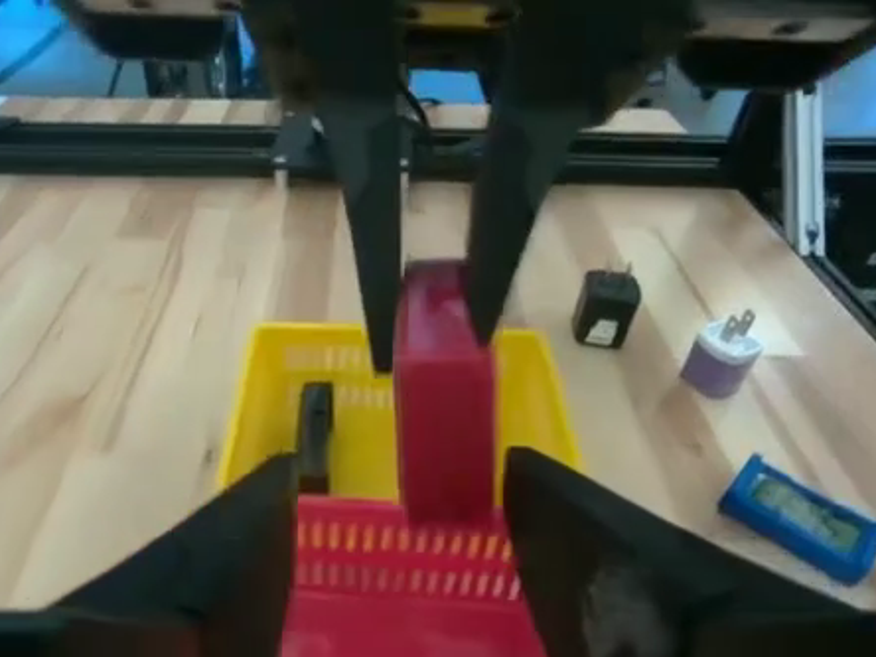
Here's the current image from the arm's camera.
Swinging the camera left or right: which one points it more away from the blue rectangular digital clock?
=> left
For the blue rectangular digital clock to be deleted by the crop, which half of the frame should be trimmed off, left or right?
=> right
